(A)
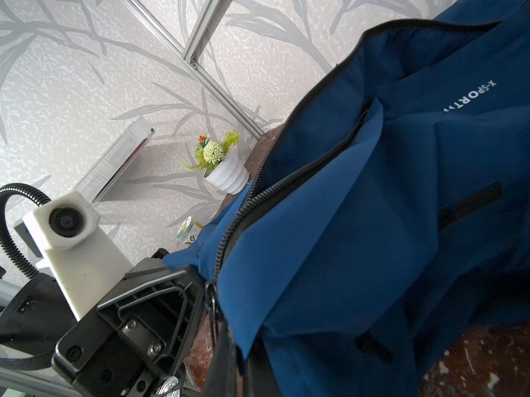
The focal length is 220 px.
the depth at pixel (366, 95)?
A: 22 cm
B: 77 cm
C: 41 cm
A

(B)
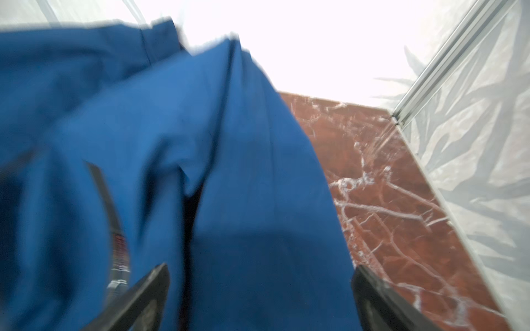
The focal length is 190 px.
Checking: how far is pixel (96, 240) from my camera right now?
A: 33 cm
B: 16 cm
B

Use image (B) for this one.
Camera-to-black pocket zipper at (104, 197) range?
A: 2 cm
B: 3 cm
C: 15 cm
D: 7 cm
C

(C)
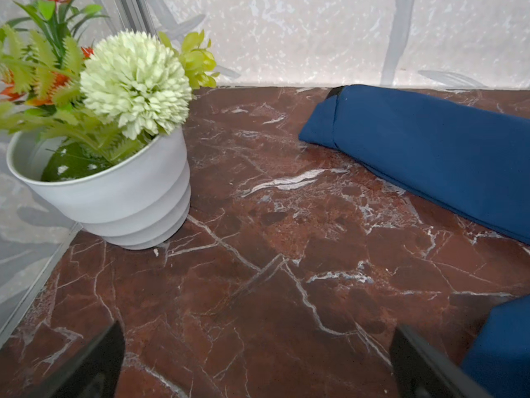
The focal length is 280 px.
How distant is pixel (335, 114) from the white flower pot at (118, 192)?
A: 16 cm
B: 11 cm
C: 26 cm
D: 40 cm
C

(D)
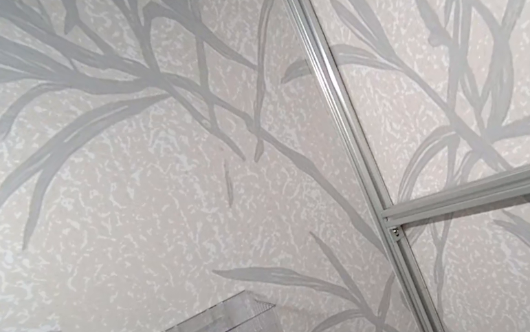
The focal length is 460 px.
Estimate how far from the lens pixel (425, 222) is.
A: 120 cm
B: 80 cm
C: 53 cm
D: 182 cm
B

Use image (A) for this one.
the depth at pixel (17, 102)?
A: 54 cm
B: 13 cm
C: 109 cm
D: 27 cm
A

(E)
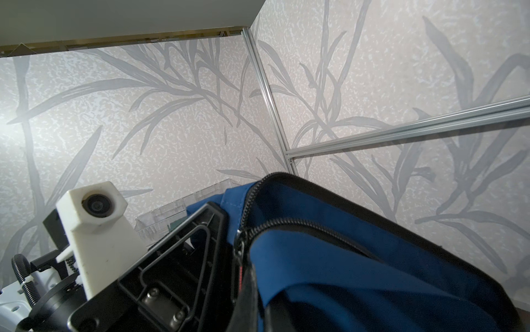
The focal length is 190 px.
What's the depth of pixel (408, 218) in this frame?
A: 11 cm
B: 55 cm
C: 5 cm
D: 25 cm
B

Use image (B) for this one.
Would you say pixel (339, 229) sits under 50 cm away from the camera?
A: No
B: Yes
B

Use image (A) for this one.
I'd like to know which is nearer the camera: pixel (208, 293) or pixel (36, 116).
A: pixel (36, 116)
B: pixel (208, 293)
B

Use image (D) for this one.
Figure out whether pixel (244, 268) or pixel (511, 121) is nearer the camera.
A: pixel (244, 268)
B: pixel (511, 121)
B

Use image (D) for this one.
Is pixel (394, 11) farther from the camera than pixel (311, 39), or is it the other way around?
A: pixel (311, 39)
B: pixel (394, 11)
A

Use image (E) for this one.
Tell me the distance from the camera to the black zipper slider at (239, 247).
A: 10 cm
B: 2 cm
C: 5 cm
A

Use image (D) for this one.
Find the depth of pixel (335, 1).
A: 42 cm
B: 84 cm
B

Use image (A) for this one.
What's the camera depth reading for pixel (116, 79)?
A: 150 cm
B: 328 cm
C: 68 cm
C

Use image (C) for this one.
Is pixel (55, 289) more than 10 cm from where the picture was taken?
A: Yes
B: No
A

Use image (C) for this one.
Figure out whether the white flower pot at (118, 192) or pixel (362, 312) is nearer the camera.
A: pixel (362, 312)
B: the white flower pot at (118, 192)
B

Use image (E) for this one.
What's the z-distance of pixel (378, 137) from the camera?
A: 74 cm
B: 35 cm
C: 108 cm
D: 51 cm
D

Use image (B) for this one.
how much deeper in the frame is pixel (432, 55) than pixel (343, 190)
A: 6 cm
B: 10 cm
B

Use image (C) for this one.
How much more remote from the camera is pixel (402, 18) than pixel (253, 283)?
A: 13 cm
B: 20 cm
A

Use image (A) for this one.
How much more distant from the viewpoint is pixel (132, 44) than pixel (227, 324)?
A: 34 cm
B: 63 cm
B

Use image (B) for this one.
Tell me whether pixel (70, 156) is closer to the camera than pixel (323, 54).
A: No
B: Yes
B

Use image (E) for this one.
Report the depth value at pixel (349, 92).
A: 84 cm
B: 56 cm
B

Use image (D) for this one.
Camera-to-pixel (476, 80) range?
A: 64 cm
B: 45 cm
A

